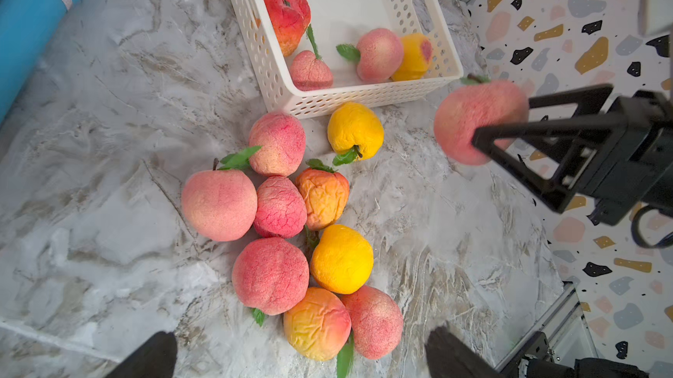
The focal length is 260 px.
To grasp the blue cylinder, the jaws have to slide left.
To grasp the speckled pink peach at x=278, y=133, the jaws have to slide left.
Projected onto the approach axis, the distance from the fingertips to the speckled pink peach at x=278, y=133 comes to 199 mm.
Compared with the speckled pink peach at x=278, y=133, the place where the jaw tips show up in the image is lower.
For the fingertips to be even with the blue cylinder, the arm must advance 173 mm.
